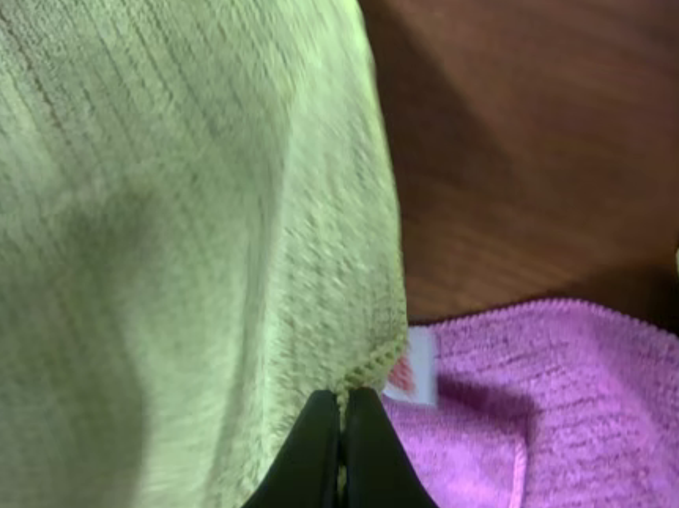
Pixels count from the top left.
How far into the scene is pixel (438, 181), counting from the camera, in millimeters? 193 millimeters
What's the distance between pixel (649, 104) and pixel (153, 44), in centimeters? 18.7 centimeters
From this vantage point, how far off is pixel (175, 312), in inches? 7.7 inches
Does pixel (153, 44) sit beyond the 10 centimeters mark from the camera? Yes
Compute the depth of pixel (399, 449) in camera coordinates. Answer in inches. 2.8 inches
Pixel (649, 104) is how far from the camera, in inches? 7.4 inches
